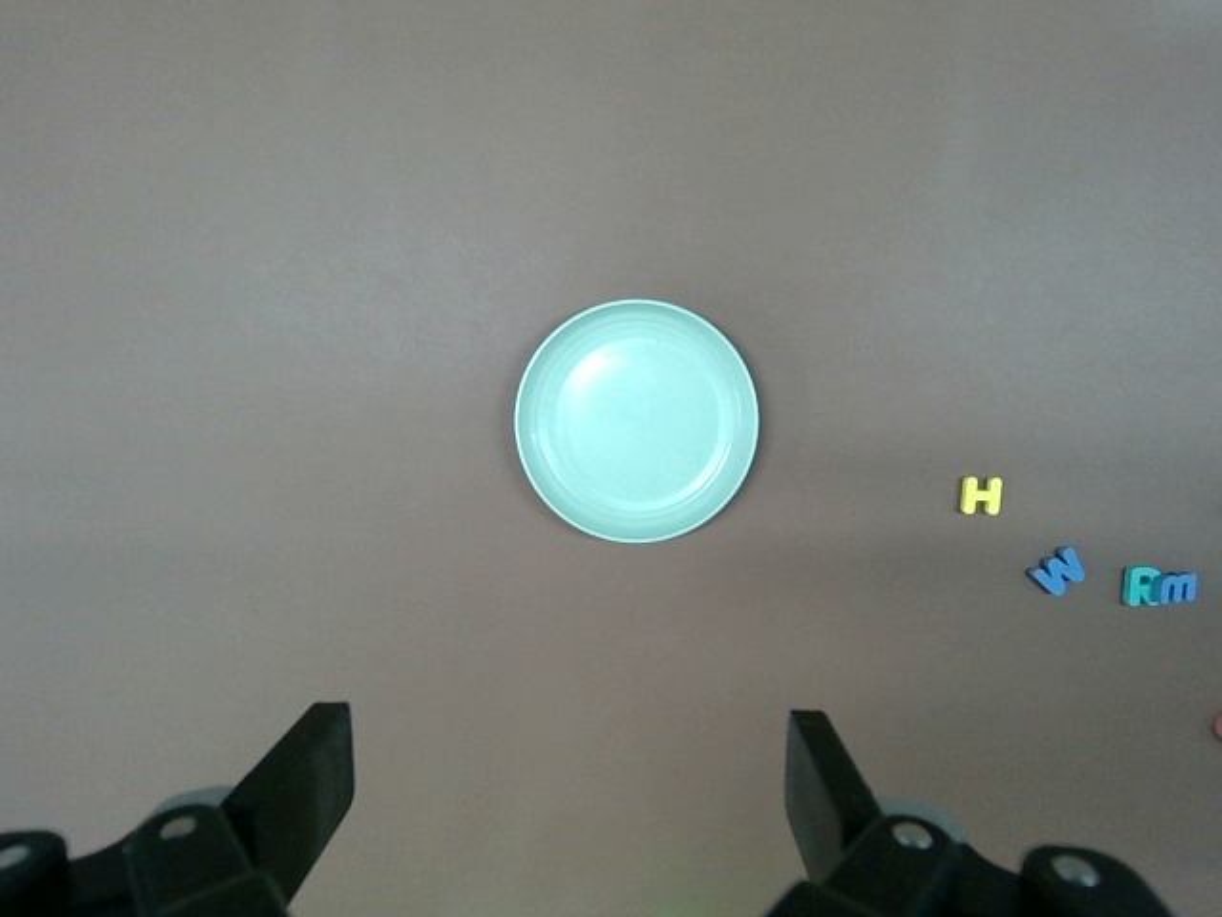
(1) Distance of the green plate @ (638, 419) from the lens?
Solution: About 62.4 cm.
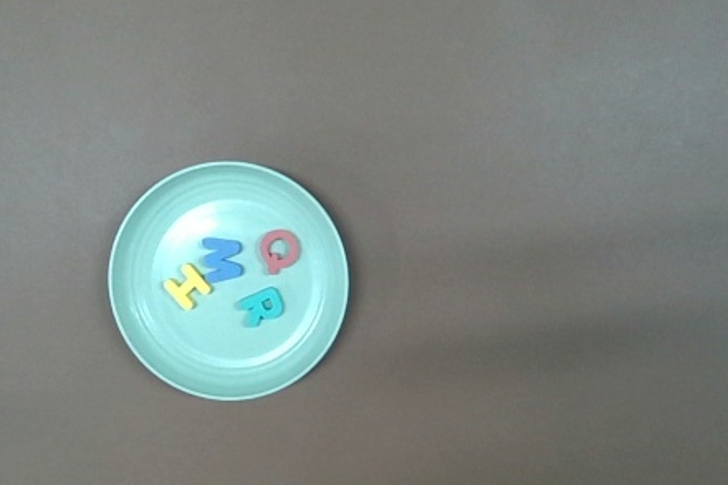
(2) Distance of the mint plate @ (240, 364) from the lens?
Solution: About 55.9 cm.
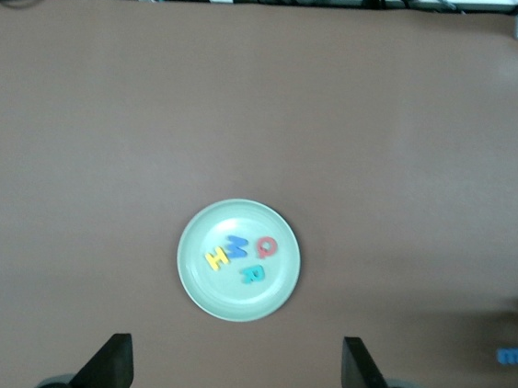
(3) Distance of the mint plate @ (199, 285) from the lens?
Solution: About 59.9 cm.
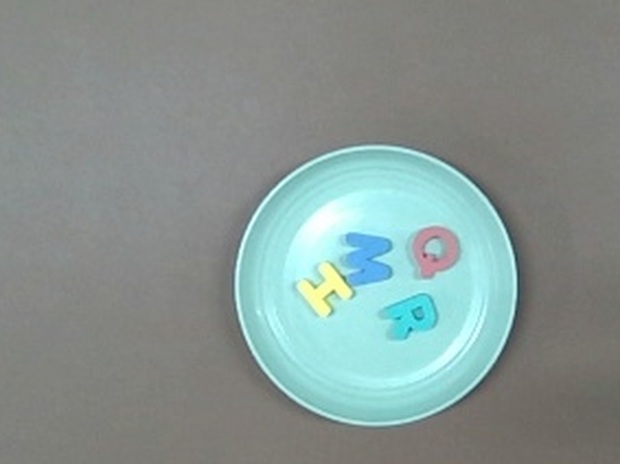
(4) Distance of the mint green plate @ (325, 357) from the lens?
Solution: About 62.4 cm.
